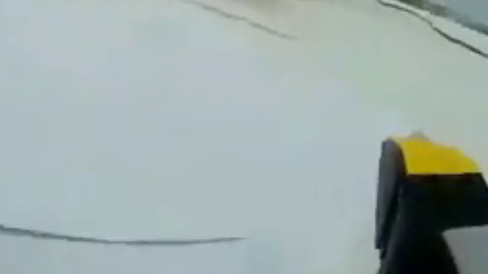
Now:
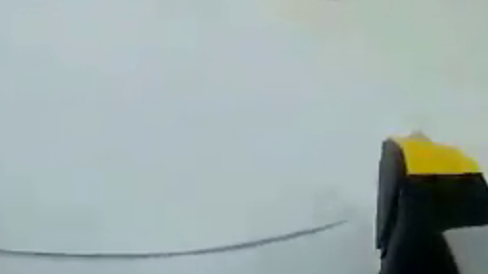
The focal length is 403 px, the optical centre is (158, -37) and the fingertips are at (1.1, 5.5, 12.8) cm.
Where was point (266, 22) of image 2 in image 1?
[223, 52]
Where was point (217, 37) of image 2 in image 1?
[174, 62]
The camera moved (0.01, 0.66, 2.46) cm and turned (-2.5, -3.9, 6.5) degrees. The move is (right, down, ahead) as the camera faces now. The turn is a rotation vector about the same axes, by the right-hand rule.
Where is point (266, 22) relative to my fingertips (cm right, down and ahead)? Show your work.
Match in image 1: (223, 52)
Lens distortion: small
Corrected for the turn = (223, 52) rotated by (2.5, 3.9, -6.5) degrees = (260, 25)
Parallax in x = 260 − 266 = -6 px, too small to triangulate
Depth ≈ 28.0 cm
Right of the camera ≈ 7.8 cm
Down from the camera ≈ 4.2 cm
Offset = (right, down, depth) − fingertips = (7.8, 4.2, 28.0) − (1.1, 5.5, 12.8) = (6.7, -1.3, 15.2) cm
Between the fingers? no
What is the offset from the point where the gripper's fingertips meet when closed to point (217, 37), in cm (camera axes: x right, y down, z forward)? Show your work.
Match in image 1: (174, 62)
Lens distortion: small
Corrected for the turn = (174, 62) rotated by (2.5, 3.9, -6.5) degrees = (211, 40)
Parallax in x = 211 − 217 = -6 px, too small to triangulate
Depth ≈ 24.5 cm
Right of the camera = (x − centre x) × depth ÷ focal length = (217 − 158) × 24.5 ÷ 403 = 3.6 cm
Down from the camera = (y − centre y) × depth ÷ focal length = (37 − (-37)) × 24.5 ÷ 403 = 4.5 cm
Offset = (right, down, depth) − fingertips = (3.6, 4.5, 24.5) − (1.1, 5.5, 12.8) = (2.5, -1.0, 11.7) cm
Between the fingers? no
